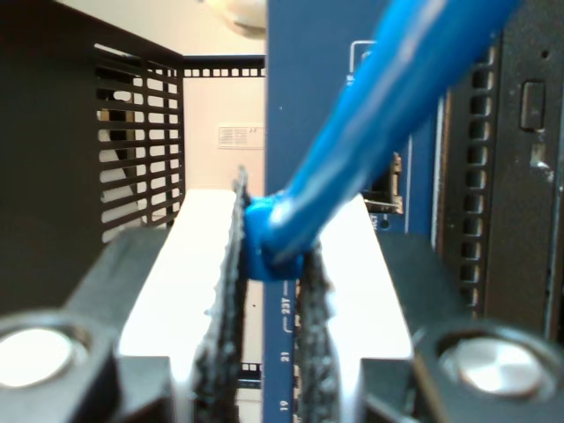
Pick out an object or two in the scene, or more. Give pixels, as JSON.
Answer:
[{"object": "glossy blue cable", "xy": [370, 142]}]

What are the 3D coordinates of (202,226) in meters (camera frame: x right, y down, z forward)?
(-0.016, 0.003, 0.097)

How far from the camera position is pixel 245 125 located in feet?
1.89

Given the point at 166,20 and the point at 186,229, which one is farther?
the point at 166,20

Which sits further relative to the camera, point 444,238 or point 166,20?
point 166,20

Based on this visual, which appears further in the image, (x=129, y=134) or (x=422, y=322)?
(x=129, y=134)

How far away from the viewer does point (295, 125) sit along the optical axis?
0.14m

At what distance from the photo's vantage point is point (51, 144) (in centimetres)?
32.5

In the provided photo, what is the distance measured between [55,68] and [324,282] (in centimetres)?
30.2

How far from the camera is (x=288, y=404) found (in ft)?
0.51

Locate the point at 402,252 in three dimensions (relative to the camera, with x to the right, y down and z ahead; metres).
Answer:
(0.019, 0.007, 0.090)

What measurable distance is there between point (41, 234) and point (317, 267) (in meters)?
0.28

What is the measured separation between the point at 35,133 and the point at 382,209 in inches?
9.49

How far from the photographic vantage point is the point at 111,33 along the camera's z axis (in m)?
0.39

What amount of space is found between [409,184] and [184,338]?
0.296 ft

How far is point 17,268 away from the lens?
0.30 meters

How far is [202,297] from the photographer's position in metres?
0.08

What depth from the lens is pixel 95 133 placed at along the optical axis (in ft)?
1.23
